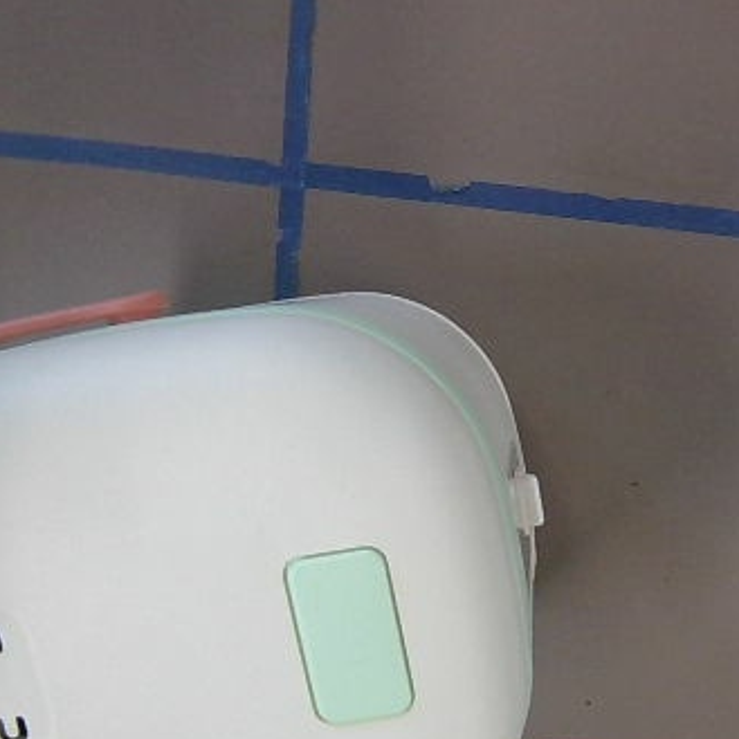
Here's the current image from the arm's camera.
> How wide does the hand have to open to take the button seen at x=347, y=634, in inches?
1 inch.
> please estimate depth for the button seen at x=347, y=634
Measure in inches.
10 inches.
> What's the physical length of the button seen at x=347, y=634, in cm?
4 centimetres.
